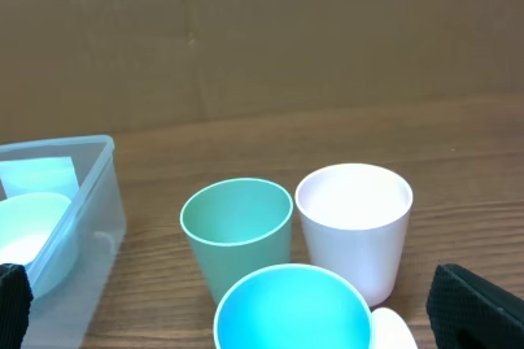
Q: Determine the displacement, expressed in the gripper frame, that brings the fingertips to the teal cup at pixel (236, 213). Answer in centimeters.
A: Right by 0.9 centimeters, down by 12.3 centimeters, forward by 20.4 centimeters
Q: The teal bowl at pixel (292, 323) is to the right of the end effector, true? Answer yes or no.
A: Yes
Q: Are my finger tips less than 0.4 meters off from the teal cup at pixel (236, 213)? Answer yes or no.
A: Yes
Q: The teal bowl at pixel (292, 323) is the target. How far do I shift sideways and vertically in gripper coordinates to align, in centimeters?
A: Right by 3.9 centimeters, down by 12.9 centimeters
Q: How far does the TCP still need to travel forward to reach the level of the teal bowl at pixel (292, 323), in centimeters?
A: ~10.4 centimeters
